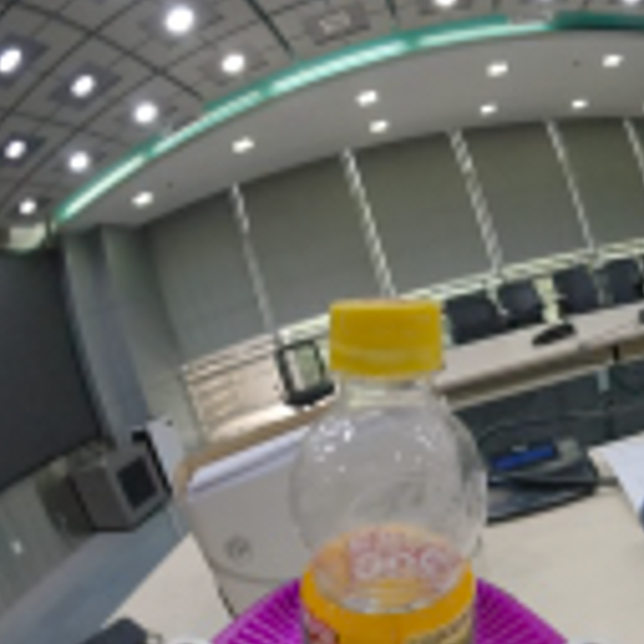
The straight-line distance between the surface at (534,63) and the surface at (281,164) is 297 cm.
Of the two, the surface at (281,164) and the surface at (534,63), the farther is the surface at (281,164).
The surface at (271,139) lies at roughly 413 cm from the camera.
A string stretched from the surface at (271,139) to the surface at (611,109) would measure 433 cm.
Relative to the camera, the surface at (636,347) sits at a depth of 145 cm.
